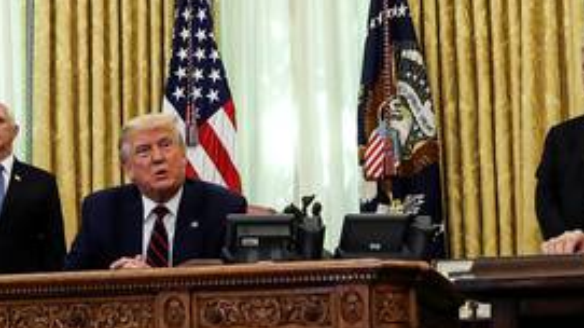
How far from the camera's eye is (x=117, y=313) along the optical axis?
3868mm

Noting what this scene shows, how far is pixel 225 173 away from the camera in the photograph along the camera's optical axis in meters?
7.06

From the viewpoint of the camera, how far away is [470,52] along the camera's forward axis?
7.02 meters

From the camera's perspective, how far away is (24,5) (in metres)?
7.74

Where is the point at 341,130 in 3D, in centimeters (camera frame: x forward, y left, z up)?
(732, -24, 16)

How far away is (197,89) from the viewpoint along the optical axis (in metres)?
7.16

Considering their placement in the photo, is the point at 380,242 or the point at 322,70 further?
the point at 322,70

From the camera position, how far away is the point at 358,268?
3660mm

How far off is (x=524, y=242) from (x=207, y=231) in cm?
201

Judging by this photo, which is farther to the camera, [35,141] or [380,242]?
[35,141]

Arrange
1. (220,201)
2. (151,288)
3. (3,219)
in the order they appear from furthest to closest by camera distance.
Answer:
(3,219)
(220,201)
(151,288)

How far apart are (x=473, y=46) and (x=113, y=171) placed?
1878 millimetres

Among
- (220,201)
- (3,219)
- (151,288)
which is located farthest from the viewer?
(3,219)

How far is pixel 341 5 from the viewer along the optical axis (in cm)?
740

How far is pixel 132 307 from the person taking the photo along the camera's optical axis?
386 centimetres

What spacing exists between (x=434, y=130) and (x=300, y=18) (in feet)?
3.34

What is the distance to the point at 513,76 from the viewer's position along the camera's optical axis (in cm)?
692

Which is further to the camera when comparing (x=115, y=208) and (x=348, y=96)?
(x=348, y=96)

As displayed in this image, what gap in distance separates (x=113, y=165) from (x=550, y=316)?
4092mm

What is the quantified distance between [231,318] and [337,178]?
11.7ft

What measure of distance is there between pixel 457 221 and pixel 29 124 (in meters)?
2.26

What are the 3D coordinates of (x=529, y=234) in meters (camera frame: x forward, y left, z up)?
(6.76, -1.05, -0.31)

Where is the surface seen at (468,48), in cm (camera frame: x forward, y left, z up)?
(702, -82, 53)
